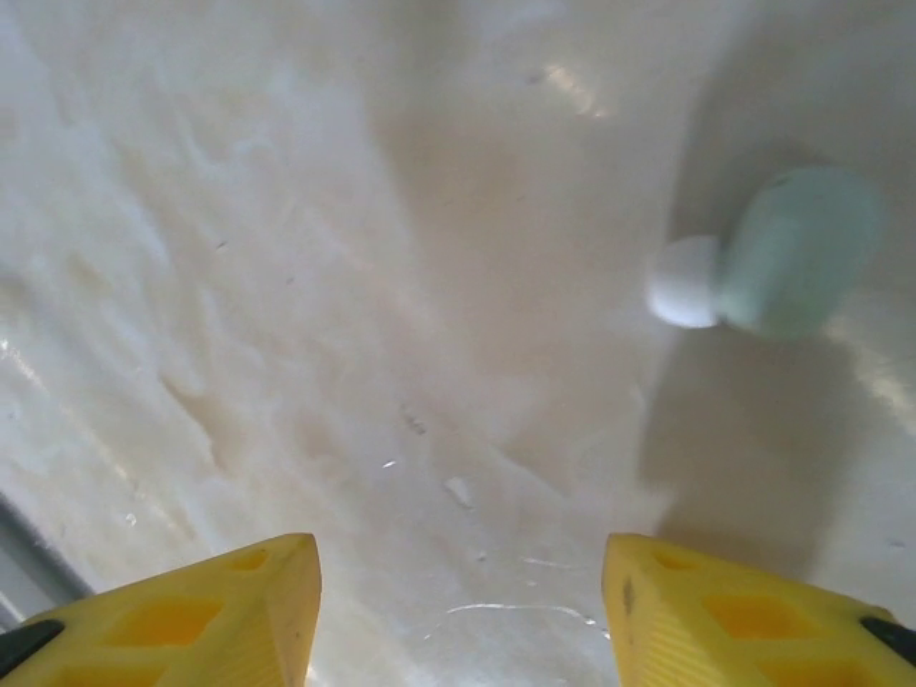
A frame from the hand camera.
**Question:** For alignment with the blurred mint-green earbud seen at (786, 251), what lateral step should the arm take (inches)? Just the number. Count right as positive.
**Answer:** 1.5

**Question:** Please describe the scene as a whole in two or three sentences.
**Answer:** Two yellow gripper fingers with cut-out openings extend into view from the bottom of the image, above a glossy, marbled surface in beige and grey. A rounded, pale green object with a white end rests towards the upper right, surrounded by soft shadows. A dark grey strip is partly visible at the lower left.

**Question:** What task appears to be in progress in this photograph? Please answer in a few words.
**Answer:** Possibly reaching for a small object.

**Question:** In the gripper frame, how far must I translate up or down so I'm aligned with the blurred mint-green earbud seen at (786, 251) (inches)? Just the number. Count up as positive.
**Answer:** 2.2

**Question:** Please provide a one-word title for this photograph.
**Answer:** Gripper

